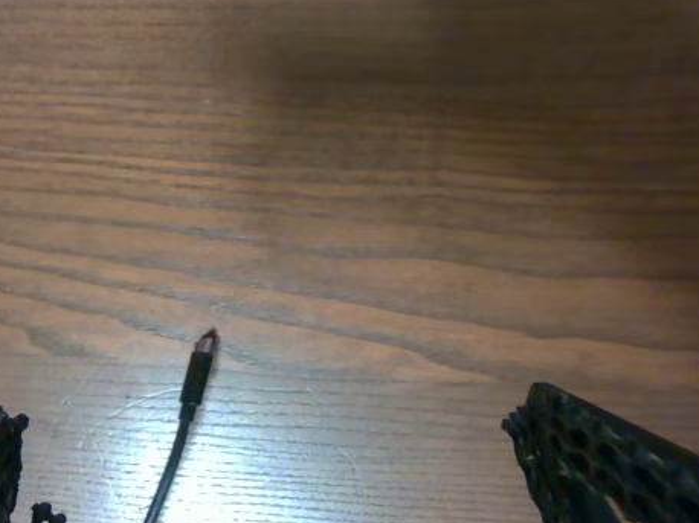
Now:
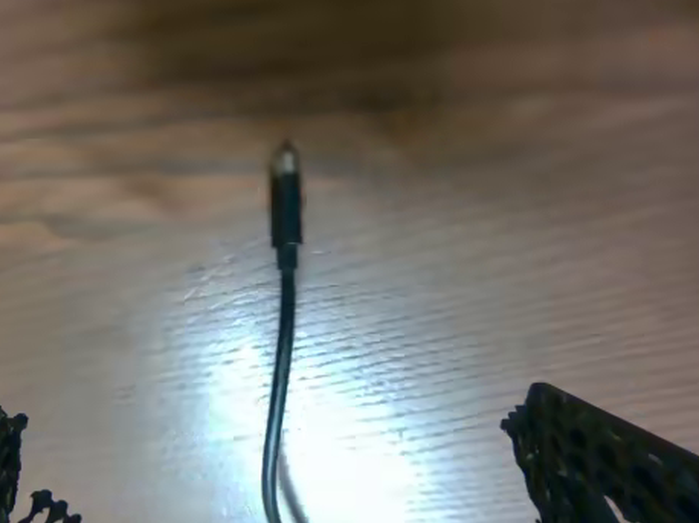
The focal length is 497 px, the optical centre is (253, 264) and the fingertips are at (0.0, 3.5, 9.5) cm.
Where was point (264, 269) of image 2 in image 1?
[175, 410]
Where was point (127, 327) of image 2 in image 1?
[62, 425]
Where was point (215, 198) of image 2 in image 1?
[156, 351]
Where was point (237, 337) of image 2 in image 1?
[141, 455]
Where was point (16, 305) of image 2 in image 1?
out of view
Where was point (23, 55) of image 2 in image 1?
[51, 215]
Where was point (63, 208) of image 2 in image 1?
[45, 324]
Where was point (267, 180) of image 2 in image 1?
[192, 351]
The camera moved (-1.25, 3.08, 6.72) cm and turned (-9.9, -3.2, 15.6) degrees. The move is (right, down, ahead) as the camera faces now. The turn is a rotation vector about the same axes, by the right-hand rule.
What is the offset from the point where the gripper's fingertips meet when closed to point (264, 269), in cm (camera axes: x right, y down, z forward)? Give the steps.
Match in image 1: (175, 410)
Lens distortion: small
Corrected for the turn = (175, 410) rotated by (9.9, 3.2, -15.6) degrees = (234, 332)
Parallax in y = 332 - 269 = 63 px
Pixels from centre = 332 - 264 = 68 px
Depth = (focal length · move down - pixels from centre · move ahead) / parallax = (497 · 3.08 - 68 · 6.72) / 63 = (1530.76 - 456.96) / 63 = 1073.8 / 63 = 17.0 cm
Right of the camera = (x - centre x) · depth / focal length = (264 - 253) · 17.0 / 497 = 0.4 cm
Down from the camera = (y - centre y) · depth / focal length = (269 - 264) · 17.0 / 497 = 0.2 cm
Offset = (right, down, depth) - fingertips = (0.4, 0.2, 17.0) - (0.0, 3.5, 9.5) = (0.4, -3.3, 7.5) cm
Would closing now pinch that exact spot? no
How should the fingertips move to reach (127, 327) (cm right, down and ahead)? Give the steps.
Match in image 1: (62, 425)
Lens distortion: small
Corrected for the turn = (62, 425) rotated by (9.9, 3.2, -15.6) degrees = (137, 372)
Parallax in y = 372 - 327 = 45 px
Pixels from centre = 372 - 264 = 108 px
Depth = (focal length · move down - pixels from centre · move ahead) / parallax = (497 · 3.08 - 108 · 6.72) / 45 = (1530.76 - 725.76) / 45 = 805 / 45 = 17.9 cm
Right of the camera = (x - centre x) · depth / focal length = (127 - 253) · 17.9 / 497 = -4.5 cm
Down from the camera = (y - centre y) · depth / focal length = (327 - 264) · 17.9 / 497 = 2.3 cm
Offset = (right, down, depth) - fingertips = (-4.5, 2.3, 17.9) - (0.0, 3.5, 9.5) = (-4.5, -1.2, 8.4) cm
Would closing now pinch that exact spot? no
